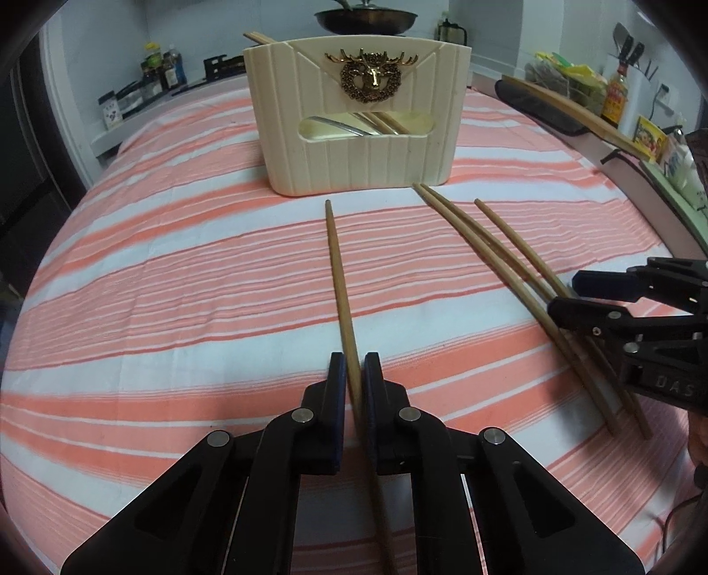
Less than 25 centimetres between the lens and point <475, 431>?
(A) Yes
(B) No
(A) Yes
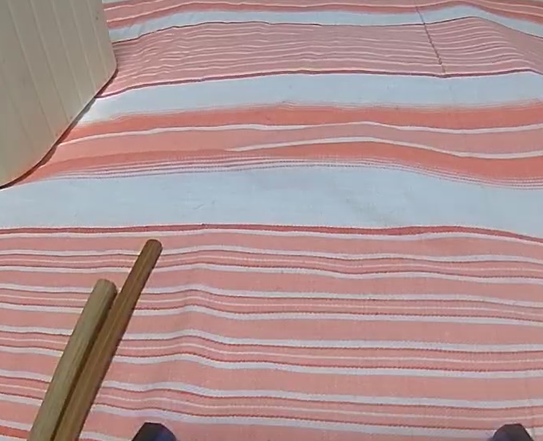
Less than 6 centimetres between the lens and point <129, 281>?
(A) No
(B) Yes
(A) No
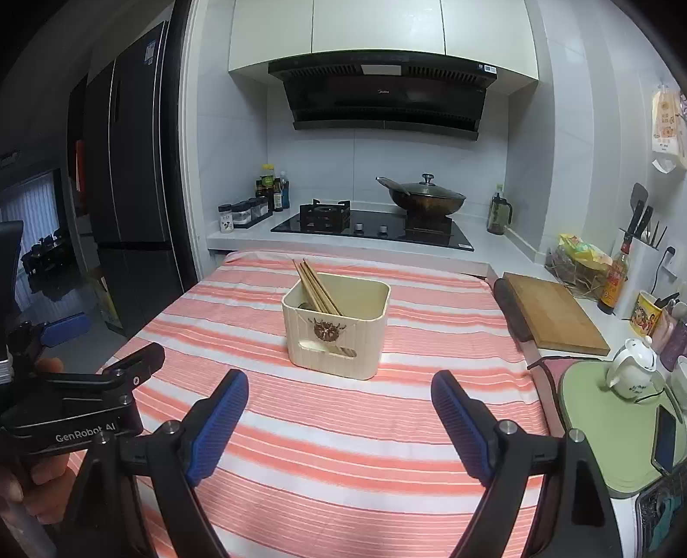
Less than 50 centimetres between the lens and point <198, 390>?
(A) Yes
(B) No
(A) Yes
